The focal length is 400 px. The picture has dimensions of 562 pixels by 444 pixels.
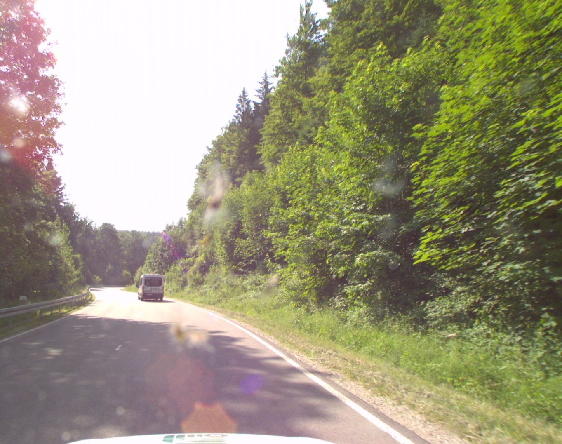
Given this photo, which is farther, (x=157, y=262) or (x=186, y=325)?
(x=157, y=262)

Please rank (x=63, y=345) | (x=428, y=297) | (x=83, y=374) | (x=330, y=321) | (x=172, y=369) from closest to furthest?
(x=83, y=374) < (x=172, y=369) < (x=63, y=345) < (x=428, y=297) < (x=330, y=321)

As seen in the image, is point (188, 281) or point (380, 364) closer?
point (380, 364)

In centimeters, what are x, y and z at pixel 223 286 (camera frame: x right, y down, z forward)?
(-504, 552, 3433)

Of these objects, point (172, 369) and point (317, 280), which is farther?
point (317, 280)

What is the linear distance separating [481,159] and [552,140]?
103 inches

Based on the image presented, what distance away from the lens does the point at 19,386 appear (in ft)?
16.9

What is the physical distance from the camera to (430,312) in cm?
1047

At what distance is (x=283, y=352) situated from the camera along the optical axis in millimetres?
8696

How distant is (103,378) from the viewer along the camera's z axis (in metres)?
5.89

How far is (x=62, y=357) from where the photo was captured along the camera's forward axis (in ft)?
24.7

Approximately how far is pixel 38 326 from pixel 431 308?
13.2 meters

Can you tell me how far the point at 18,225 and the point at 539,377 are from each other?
43.3 m

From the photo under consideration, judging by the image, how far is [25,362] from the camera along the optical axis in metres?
6.84

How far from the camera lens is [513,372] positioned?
6.90 m

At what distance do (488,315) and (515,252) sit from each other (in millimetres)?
1653

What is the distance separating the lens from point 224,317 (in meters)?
17.8

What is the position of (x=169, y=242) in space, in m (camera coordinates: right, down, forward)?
(-20.58, 3.45, 71.56)

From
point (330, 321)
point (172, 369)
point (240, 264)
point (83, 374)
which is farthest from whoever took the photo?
point (240, 264)

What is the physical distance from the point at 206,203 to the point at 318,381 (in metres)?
71.0

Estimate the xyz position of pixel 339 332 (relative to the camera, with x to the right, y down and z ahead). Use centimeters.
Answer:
(166, 325, 1215)

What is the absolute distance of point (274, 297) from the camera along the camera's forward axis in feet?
80.2

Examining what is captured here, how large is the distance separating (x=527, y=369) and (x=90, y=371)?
6784 mm
